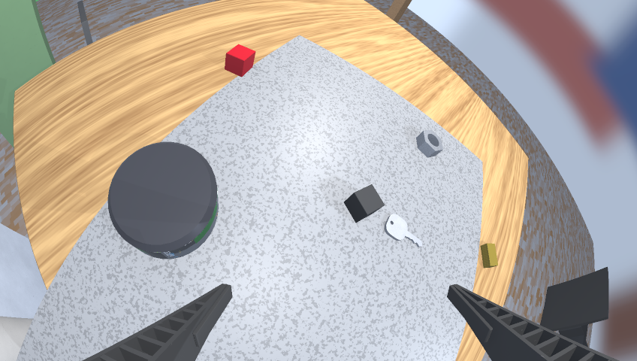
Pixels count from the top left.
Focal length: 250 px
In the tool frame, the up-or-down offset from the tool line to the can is 3.3 centimetres up.
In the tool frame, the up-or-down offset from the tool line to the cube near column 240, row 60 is 16.9 centimetres up.
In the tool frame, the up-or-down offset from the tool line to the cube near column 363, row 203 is 2.1 centimetres up.
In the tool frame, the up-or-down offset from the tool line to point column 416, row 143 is 8.0 centimetres up.
